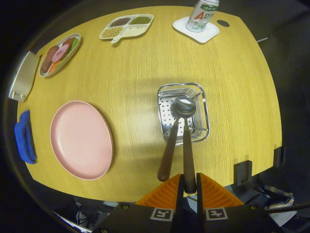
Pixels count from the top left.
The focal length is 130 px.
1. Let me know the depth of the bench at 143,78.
31.1 cm.
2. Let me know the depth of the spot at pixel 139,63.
31.8 cm.
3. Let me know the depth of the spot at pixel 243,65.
32.0 cm.
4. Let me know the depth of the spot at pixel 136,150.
28.8 cm.
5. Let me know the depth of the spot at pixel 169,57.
32.1 cm.
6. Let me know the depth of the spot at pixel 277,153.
26.2 cm.
